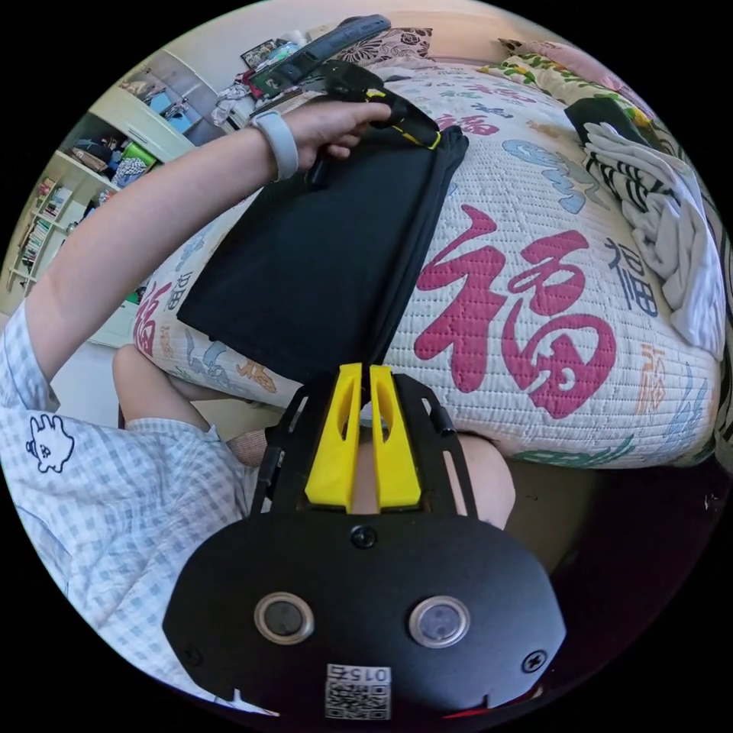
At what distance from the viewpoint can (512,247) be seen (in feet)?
0.53

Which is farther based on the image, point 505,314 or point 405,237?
point 405,237

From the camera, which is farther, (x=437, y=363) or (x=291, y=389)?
(x=291, y=389)

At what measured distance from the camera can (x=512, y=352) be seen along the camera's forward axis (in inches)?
6.03

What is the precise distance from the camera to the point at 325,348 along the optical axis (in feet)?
0.66

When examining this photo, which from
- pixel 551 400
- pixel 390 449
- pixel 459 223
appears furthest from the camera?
pixel 459 223

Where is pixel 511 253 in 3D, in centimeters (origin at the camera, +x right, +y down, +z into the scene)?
(13.8, -11.5, 16.0)

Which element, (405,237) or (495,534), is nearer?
(495,534)

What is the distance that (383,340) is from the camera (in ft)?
0.59

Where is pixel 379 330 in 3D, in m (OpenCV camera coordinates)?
(0.010, -0.036, 0.181)

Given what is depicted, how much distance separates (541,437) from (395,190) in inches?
11.62

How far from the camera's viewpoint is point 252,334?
22.3 centimetres

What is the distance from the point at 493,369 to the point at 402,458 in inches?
5.19

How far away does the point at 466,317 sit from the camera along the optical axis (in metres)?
0.17

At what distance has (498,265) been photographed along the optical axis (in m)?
0.16

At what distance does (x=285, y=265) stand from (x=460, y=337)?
20.0 cm

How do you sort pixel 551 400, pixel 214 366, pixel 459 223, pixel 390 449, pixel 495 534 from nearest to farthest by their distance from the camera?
1. pixel 495 534
2. pixel 390 449
3. pixel 551 400
4. pixel 459 223
5. pixel 214 366

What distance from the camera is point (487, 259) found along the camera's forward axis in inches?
6.57

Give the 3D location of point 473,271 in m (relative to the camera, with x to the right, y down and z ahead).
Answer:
(0.097, -0.092, 0.169)

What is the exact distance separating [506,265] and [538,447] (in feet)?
0.59

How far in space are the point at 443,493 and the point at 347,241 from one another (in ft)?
0.74

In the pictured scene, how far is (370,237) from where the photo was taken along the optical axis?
7.47 inches

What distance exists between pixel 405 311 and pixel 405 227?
0.301 feet
